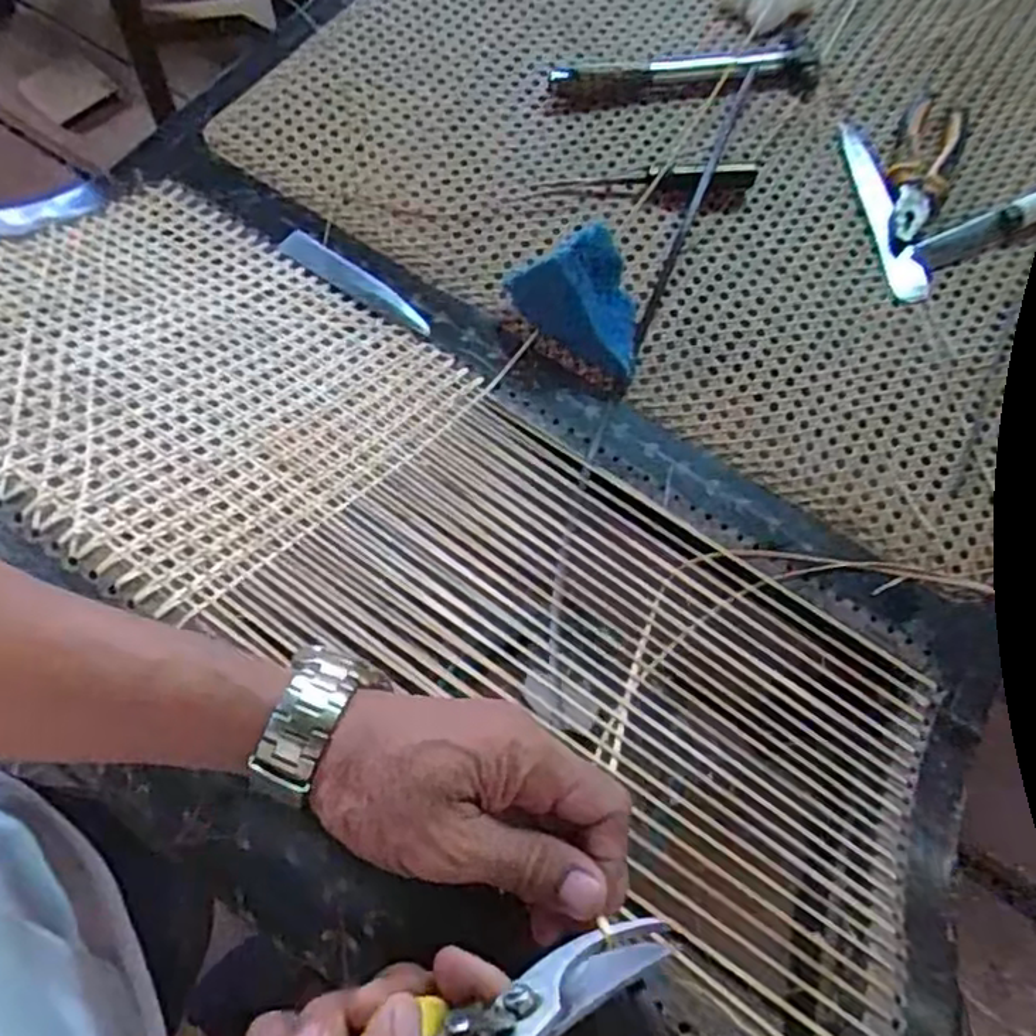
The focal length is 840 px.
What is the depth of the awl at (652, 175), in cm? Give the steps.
Opposite edges: (551, 184), (756, 178)
Real size across the view ≈ 16.6 cm
Size in the image = √((756 - 551)² + (184 - 178)²) = 205 px
Distance from the camera = focal length × real size / size in the image = 840 × 16.6 / 205 = 68.0 cm
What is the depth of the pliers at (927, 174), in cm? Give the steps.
Opposite edges: (948, 107), (898, 253)
Real size across the view ≈ 12.7 cm
Size in the image = √((948 - 898)² + (253 - 107)²) = 154 px
Distance from the camera = focal length × real size / size in the image = 840 × 12.7 / 154 = 69.3 cm
